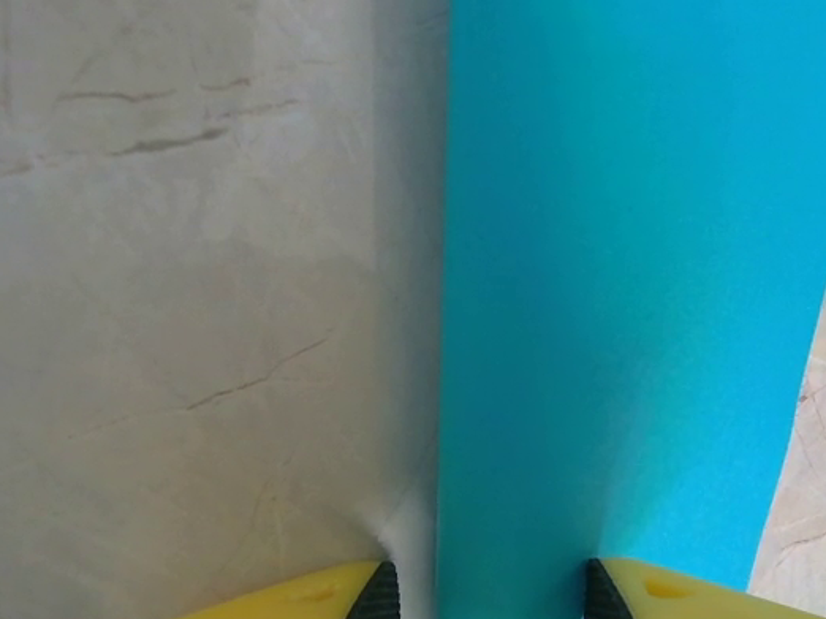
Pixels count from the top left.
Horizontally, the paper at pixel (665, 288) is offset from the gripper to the right.
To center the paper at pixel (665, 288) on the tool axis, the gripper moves 2.7 centimetres to the right and 4.0 centimetres up.
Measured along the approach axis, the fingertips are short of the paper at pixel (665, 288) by 2.1 centimetres.
